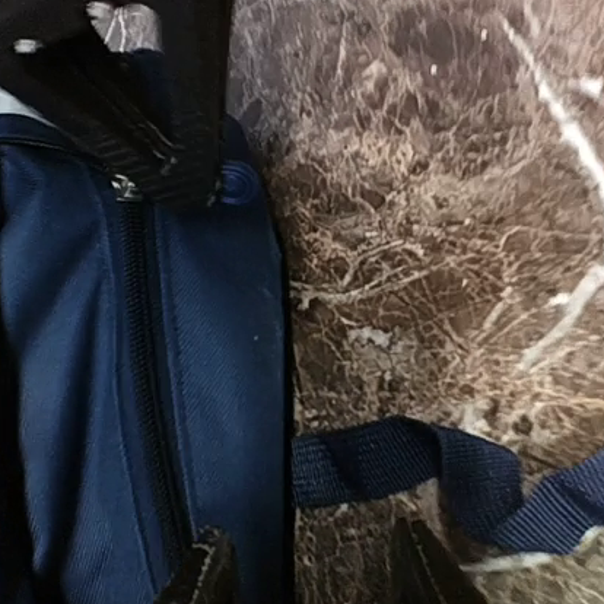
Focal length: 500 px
- Which side of the image has the zipper at [134, 366] in it, right or left?
- Left
- Pulling a string tight with the loose navy strap at [485, 488] as the anchor and the zipper at [134, 366] as the far end, which way does it stretch in the image, left or right?
- Left
- Using screen coordinates where y increases downward, is the dy needed to move a cursor from the zipper at [134, 366] to the loose navy strap at [485, 488] positive or negative?
- Positive
- Looking through the wrist camera, on which side of the gripper would you not find the loose navy strap at [485, 488]: left or right?
- Left
